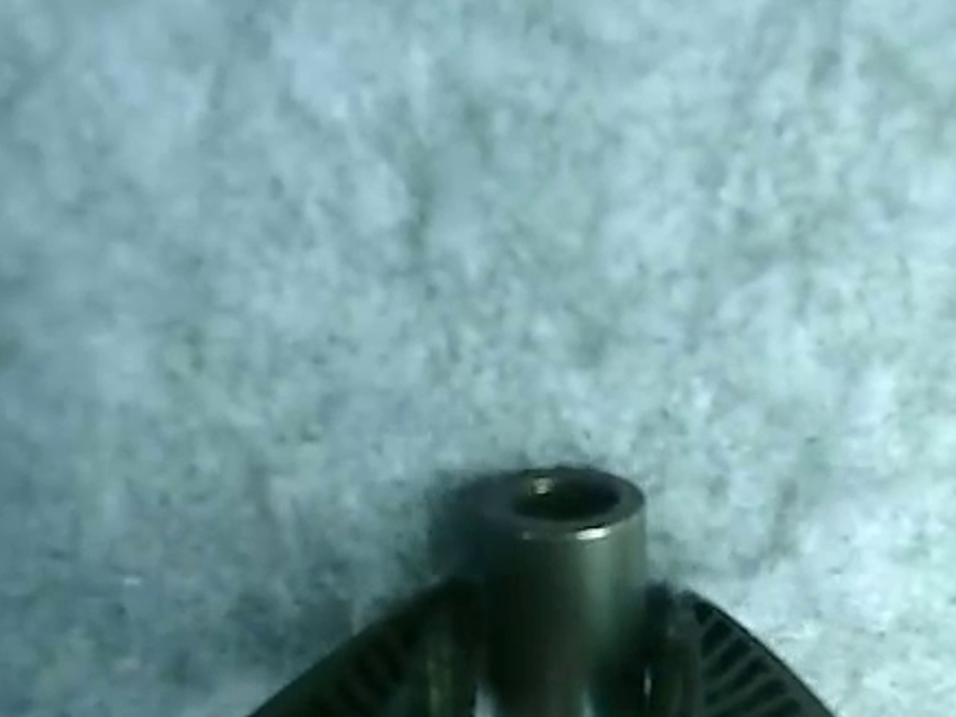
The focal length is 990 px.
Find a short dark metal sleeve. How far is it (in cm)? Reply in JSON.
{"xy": [560, 538], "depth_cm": 10.0}
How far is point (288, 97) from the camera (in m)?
0.10
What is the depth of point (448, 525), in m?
0.11
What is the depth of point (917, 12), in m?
0.10
